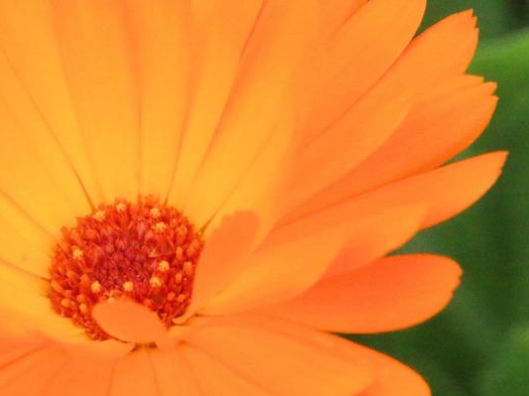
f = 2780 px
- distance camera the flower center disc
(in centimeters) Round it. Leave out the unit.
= 23
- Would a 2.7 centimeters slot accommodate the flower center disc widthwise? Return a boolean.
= True
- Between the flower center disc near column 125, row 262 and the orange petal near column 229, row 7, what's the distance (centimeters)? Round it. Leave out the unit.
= 3
